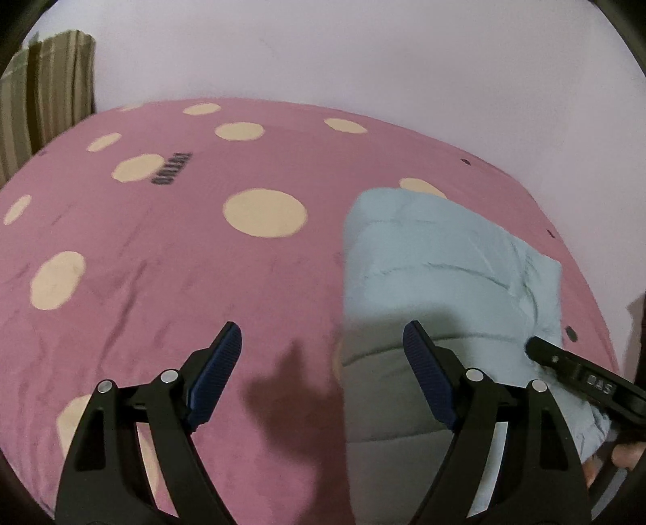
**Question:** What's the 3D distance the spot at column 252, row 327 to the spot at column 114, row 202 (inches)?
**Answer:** 11.2 inches.

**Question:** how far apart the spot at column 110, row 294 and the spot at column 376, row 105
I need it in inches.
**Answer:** 30.2 inches.

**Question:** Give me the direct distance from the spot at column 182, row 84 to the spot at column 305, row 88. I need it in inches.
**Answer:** 16.5 inches.

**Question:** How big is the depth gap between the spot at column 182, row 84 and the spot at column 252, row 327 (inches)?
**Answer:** 14.0 inches.

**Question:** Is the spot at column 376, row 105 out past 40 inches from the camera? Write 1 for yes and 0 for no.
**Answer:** 0

